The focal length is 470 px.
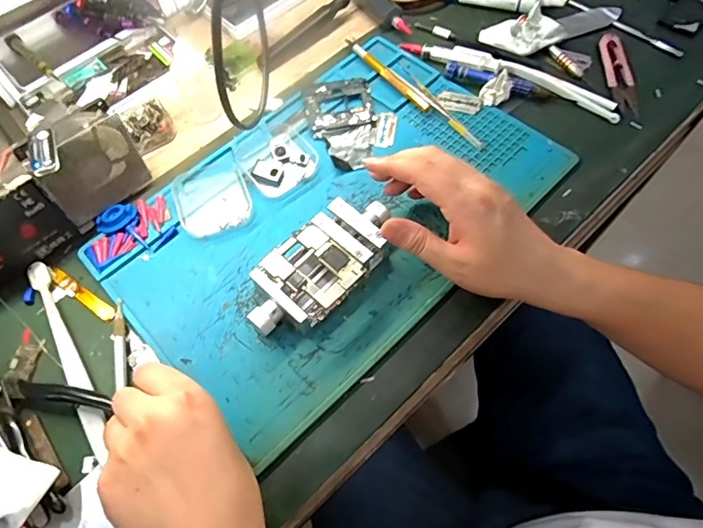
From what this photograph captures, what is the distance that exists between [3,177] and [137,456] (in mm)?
236

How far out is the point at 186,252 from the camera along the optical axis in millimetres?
395

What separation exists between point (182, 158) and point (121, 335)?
186 millimetres

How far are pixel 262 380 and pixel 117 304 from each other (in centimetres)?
13.9

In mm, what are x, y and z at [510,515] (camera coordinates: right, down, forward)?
(156, 247, 478)

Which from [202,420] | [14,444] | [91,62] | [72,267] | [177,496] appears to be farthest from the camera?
[91,62]

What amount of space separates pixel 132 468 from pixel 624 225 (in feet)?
5.12

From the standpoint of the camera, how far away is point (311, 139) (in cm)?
44.6

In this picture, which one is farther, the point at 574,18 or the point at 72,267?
the point at 574,18

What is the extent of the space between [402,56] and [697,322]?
0.35m

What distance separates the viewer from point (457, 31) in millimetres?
511

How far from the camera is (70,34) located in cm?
54.3

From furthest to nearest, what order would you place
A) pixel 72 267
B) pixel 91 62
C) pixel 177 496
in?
1. pixel 91 62
2. pixel 72 267
3. pixel 177 496

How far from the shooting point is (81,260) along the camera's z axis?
15.33 inches

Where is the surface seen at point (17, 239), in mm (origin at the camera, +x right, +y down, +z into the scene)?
(-263, -19, 355)

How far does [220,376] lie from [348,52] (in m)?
0.36

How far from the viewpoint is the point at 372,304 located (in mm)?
371

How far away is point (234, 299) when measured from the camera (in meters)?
0.38

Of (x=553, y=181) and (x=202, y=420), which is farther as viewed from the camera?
(x=553, y=181)

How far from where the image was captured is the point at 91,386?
1.102 ft

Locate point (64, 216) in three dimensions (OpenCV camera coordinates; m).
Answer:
(-0.239, -0.039, 0.378)

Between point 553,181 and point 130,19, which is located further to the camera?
point 130,19

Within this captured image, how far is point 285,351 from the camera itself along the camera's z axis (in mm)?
355
